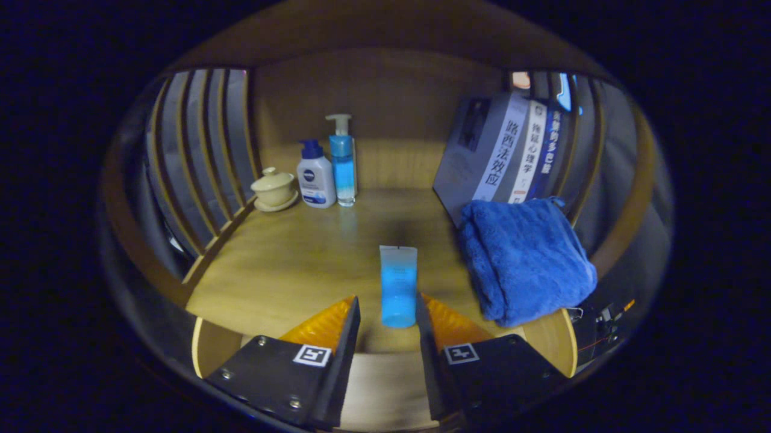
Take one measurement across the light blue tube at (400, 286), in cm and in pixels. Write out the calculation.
Actual span ≈ 3.5 cm
Edge pixels: (381, 287), (417, 286)
Span in the image = √((417 - 381)² + (287 - 286)²) = 36 px
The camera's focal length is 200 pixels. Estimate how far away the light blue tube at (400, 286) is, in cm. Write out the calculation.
Distance from the camera = focal length × actual span / span in the image = 200 × 3.5 / 36 = 19.4 cm
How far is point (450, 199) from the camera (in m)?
0.333
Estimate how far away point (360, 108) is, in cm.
30.2
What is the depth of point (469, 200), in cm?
27.2
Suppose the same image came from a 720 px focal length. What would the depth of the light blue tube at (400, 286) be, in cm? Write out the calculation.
Distance from the camera = focal length × actual span / span in the image = 720 × 3.5 / 36 = 70.0 cm
